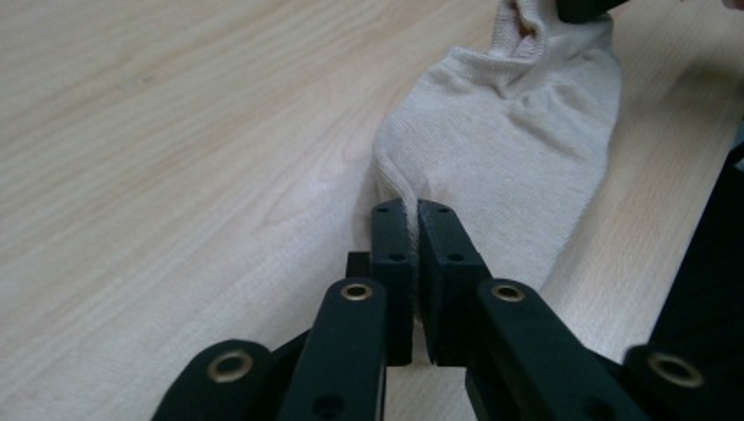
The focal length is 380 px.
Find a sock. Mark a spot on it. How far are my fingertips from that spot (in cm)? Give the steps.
Where the fingertips would meet: pixel (404, 236), depth ≈ 11.4 cm
Sock: pixel (492, 141), depth ≈ 14.9 cm
Forward = object depth − fingertip depth = 14.9 − 11.4 = 3.5 cm
Right of the fingertips ≈ 3.7 cm
Down from the fingertips ≈ -3.5 cm
Straight-line distance = √(forward² + right² + down²) = √(3.5² + 3.7² + (-3.5)²) = 6.2 cm
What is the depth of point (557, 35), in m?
0.168
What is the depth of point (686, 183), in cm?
18.7
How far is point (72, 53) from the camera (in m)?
0.198
